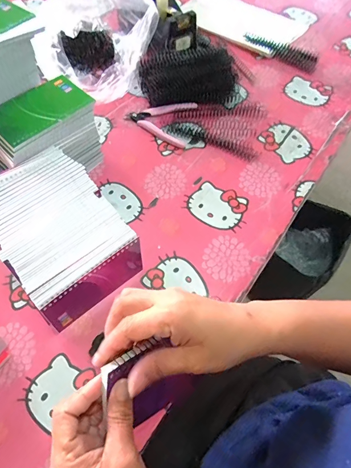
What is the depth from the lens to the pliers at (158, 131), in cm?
56.2
